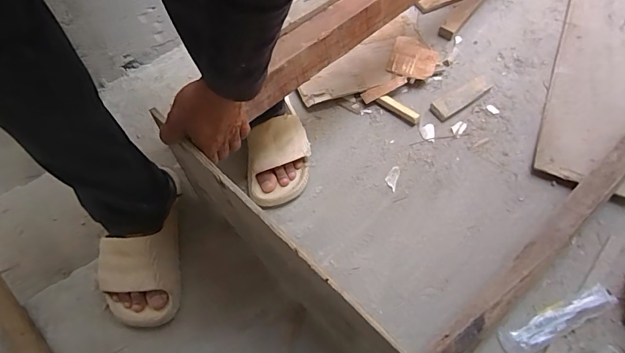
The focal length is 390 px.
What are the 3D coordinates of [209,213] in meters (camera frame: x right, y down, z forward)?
(-0.191, 0.069, 0.745)

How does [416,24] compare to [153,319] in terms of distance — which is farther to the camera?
[416,24]

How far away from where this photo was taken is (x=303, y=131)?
30.53 inches

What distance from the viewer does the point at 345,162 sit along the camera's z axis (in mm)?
804

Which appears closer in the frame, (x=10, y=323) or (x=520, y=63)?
(x=10, y=323)

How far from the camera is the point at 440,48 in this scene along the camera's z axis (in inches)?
37.43

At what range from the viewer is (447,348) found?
56.1 centimetres

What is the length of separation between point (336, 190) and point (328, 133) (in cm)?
14.4

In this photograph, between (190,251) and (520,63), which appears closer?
(190,251)

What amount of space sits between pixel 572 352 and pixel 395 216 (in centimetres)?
35.8

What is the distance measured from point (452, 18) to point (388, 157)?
0.441m

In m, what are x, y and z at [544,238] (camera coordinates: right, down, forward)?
(0.370, 0.097, 0.600)

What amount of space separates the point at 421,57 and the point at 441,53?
69 mm

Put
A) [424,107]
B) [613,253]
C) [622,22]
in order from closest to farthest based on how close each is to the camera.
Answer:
[613,253] → [424,107] → [622,22]

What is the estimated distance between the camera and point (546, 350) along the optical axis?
0.589 meters

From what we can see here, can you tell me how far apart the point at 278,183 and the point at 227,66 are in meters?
0.362

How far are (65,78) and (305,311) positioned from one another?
19.08 inches

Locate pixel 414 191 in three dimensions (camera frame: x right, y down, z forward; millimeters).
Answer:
(203, 30, 763)

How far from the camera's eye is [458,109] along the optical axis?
0.838 metres

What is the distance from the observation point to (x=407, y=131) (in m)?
0.839

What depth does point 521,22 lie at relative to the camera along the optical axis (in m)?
1.009

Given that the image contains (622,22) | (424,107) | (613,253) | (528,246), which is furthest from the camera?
(622,22)

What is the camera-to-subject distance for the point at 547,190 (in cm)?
75.3
